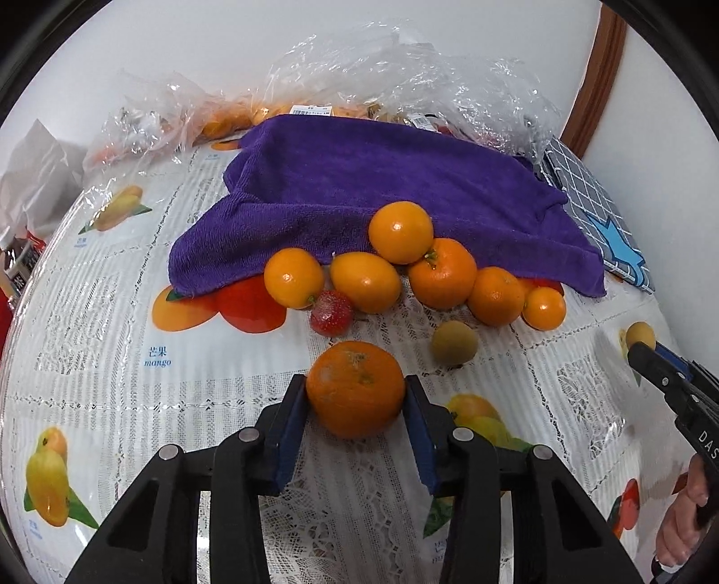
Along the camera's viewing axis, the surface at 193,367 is 121 millimeters out.
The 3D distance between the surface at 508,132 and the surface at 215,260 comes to 439 millimeters.
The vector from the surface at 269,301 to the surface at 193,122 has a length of 267 millimeters.
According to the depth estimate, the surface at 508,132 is 314 millimeters from the camera.
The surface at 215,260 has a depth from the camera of 142 millimeters.
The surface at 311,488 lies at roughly 99 millimeters from the camera.
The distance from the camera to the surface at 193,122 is 225 millimeters.
